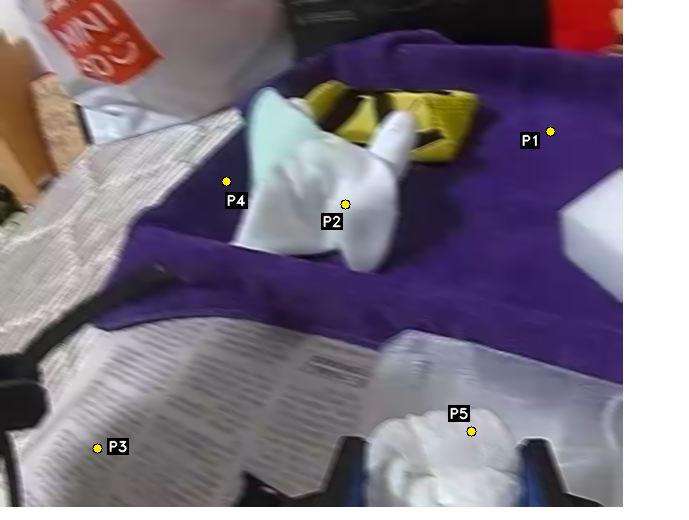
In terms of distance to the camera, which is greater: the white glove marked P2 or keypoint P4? keypoint P4
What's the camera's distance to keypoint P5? roughly 10.9 cm
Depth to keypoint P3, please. roughly 23.7 cm
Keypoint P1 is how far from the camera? roughly 28.5 cm
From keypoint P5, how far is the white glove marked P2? roughly 14.7 cm
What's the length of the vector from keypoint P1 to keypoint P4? roughly 19.0 cm
